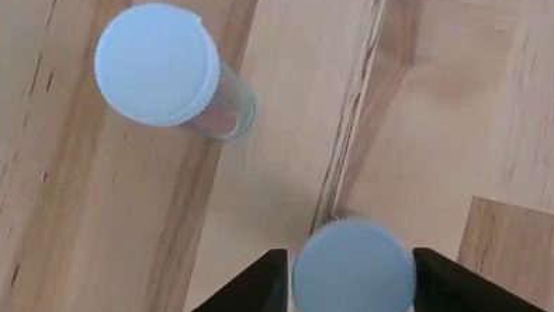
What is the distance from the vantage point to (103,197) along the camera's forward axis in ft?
0.546

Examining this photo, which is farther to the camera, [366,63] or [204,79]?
[366,63]

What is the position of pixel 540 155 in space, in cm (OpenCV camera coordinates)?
(8.9, 0.0, 14.6)

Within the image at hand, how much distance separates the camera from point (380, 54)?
0.156m

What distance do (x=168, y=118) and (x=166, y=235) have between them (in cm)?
7.3

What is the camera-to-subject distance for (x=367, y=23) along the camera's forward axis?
0.157 m

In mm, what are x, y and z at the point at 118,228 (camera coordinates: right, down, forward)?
(-56, 26, 165)

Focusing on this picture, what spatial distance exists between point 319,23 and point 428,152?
5.8cm

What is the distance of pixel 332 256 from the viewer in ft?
0.306

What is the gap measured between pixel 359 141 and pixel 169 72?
0.076m

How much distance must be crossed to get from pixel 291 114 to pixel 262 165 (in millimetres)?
20

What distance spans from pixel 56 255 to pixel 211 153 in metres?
0.067

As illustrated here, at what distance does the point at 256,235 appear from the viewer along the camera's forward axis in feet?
0.518

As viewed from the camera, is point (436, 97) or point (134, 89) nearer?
point (134, 89)

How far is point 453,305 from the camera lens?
3.00 inches

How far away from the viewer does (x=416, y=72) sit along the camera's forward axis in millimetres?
154

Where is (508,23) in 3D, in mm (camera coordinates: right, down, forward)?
(78, -45, 151)

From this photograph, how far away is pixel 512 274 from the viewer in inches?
5.72

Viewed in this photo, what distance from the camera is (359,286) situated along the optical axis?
0.303 ft

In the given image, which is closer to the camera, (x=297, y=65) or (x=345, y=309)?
(x=345, y=309)

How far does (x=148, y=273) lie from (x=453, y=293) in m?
0.116
